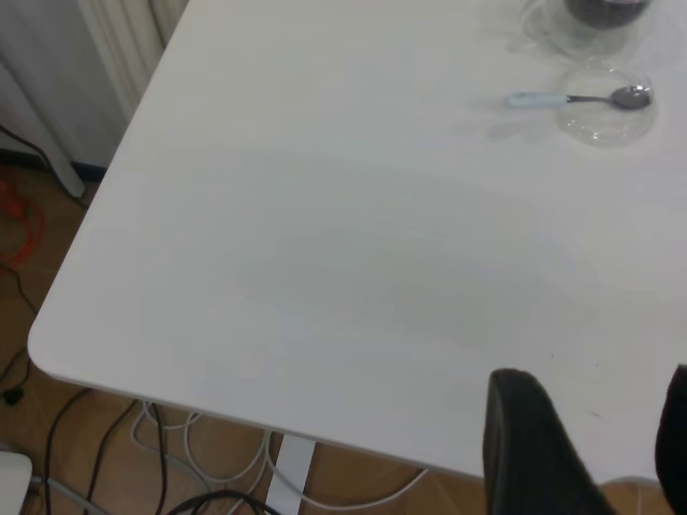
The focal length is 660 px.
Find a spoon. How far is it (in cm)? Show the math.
Position in the image: (630, 97)
Endpoints: (507, 98), (651, 98)
Span in pixels = 651 - 507 = 144 px
Actual span ≈ 12.3 cm
Depth = focal length · actual span / span in pixels = 660 · 12.3 / 144 = 56.4 cm
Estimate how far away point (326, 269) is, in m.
0.52
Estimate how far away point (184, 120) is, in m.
0.59
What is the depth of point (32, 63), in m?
1.10
